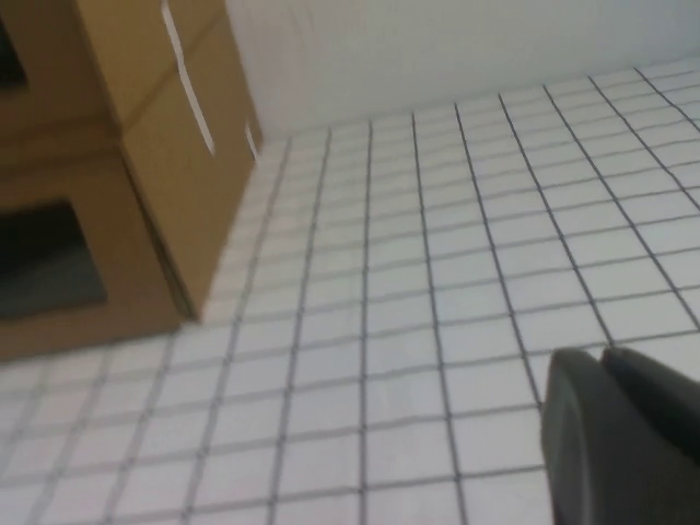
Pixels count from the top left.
Q: What is the depth value of the surface at [127, 418]?
A: About 42.3 cm.
Q: Estimate the distance that separates the surface at [266, 225] and the surface at [516, 272].
A: About 24.1 cm.
Q: What distance is the surface at [190, 82] from the camera at?
A: About 55.3 cm.
Q: Depth of the surface at [266, 225] from the viewer?
A: About 59.3 cm.
